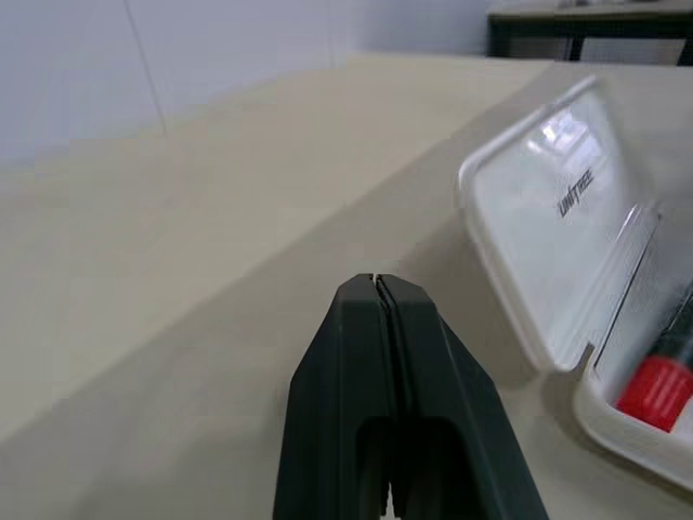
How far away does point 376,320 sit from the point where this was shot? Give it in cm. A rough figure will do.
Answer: 7 centimeters
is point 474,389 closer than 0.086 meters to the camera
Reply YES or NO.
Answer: YES
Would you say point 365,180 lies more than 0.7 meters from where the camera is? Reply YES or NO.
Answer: NO
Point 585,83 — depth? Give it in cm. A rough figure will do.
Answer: 24 centimeters
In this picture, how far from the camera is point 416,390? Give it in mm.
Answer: 61 millimeters
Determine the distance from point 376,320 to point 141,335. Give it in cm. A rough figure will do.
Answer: 20 centimeters
